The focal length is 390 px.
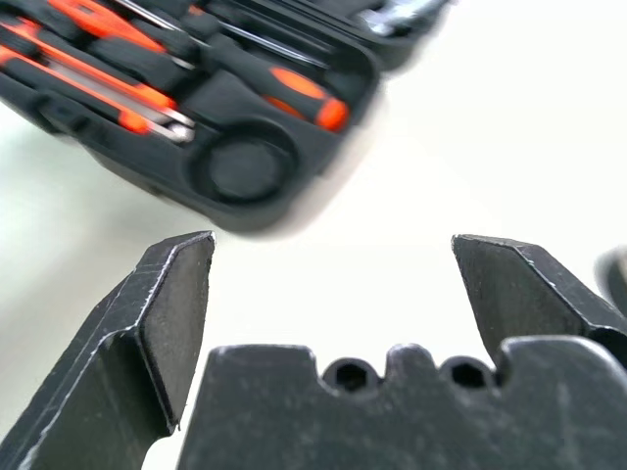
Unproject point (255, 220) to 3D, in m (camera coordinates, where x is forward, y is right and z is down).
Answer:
(0.184, -0.026, -0.006)

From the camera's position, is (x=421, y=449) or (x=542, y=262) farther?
(x=542, y=262)

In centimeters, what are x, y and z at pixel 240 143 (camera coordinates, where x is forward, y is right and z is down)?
(20.0, -3.6, -4.6)

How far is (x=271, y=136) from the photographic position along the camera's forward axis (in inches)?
7.96

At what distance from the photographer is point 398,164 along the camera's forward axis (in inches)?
8.41

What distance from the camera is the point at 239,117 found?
205 millimetres

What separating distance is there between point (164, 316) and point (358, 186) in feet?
0.504

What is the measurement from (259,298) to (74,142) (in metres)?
0.144

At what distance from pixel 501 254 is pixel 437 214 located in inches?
4.89

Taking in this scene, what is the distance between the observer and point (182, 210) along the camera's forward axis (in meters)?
0.204

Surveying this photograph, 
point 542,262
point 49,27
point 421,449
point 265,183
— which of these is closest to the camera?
point 421,449

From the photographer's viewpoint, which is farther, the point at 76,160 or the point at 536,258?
the point at 76,160

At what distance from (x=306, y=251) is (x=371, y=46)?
135 millimetres

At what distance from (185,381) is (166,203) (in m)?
0.147

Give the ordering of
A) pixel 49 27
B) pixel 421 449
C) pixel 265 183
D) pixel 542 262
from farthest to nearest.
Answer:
1. pixel 49 27
2. pixel 265 183
3. pixel 542 262
4. pixel 421 449

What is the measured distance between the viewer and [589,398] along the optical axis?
45 millimetres

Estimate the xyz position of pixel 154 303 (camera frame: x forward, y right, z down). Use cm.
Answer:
(6.4, -2.6, 1.2)

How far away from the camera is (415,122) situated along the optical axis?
0.226 meters

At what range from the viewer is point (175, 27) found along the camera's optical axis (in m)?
0.237

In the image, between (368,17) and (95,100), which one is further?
(368,17)

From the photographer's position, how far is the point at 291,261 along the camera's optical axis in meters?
0.188

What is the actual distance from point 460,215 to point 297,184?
0.286ft

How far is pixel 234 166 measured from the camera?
19.2 centimetres
